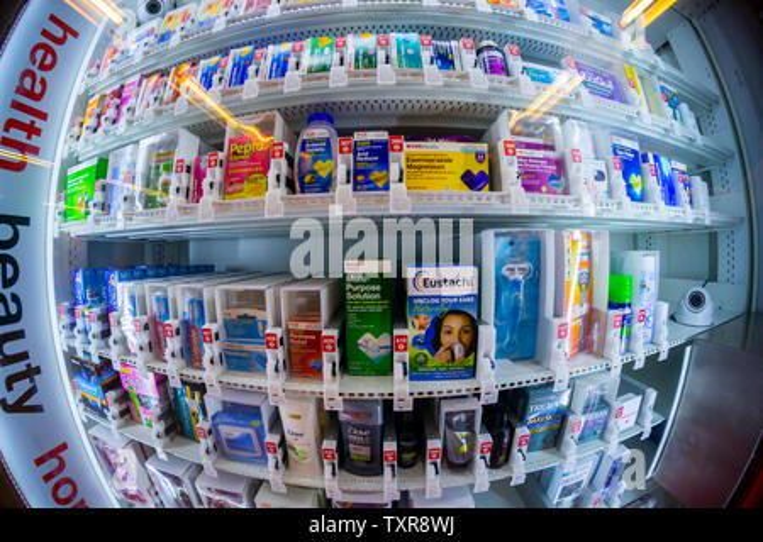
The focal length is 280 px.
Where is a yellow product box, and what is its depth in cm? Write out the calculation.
Pixel: (446, 166)
Endpoints: (404, 165), (489, 168)
Apparent size = sqrt((489 - 404)^2 + (168 - 165)^2) = 85 px
True size: about 14.0 cm
Distance = focal length * true size / apparent size = 280 * 14.0 / 85 = 46.1 cm
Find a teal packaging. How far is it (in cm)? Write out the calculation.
Pixel: (441, 320)
Endpoints: (441, 266), (441, 378)
Apparent size = 378 - 266 = 112 px
True size: about 17.1 cm
Distance = focal length * true size / apparent size = 280 * 17.1 / 112 = 42.8 cm
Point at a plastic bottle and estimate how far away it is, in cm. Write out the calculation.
Pixel: (317, 154)
Endpoints: (312, 192), (321, 114)
Apparent size = sqrt((321 - 312)^2 + (192 - 114)^2) = 79 px
True size: about 12.9 cm
Distance = focal length * true size / apparent size = 280 * 12.9 / 79 = 45.7 cm
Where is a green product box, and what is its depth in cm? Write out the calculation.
Pixel: (368, 317)
Endpoints: (367, 261), (370, 375)
Apparent size = sqrt((370 - 367)^2 + (375 - 261)^2) = 114 px
True size: about 17.7 cm
Distance = focal length * true size / apparent size = 280 * 17.7 / 114 = 43.5 cm
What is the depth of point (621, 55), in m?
0.594
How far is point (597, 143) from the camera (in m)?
0.533
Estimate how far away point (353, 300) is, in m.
0.430
